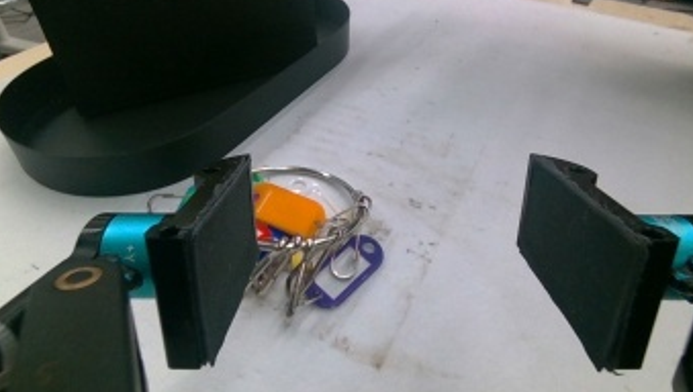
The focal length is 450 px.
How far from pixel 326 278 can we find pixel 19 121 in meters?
0.237

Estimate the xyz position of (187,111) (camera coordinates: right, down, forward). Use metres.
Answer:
(-0.118, -0.063, 0.327)

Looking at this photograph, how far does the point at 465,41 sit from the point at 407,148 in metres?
0.182

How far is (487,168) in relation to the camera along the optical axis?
283mm

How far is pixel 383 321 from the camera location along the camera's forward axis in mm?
205

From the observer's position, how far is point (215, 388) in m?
0.181

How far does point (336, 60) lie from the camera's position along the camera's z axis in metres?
0.373

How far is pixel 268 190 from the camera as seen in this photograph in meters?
0.242

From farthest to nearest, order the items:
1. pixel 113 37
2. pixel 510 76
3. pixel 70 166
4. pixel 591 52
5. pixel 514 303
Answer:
pixel 591 52 > pixel 510 76 > pixel 113 37 > pixel 70 166 > pixel 514 303

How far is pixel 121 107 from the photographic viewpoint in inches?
12.89

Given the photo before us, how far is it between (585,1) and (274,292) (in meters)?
0.555

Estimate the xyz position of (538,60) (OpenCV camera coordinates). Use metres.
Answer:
(0.173, -0.122, 0.393)

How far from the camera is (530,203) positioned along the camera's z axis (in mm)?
103

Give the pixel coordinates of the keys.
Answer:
(311, 233)

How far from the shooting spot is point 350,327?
202 millimetres

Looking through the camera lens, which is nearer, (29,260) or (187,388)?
(187,388)

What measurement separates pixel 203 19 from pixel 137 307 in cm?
22.7

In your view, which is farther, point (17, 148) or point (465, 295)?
point (17, 148)
